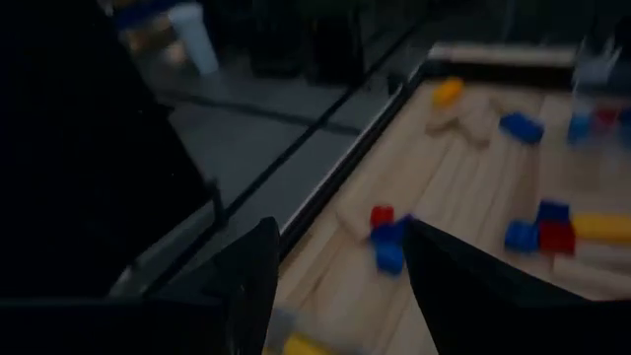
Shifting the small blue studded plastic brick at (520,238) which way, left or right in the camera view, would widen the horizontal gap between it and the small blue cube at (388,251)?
right

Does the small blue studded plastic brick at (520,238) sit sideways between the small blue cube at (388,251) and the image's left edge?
no

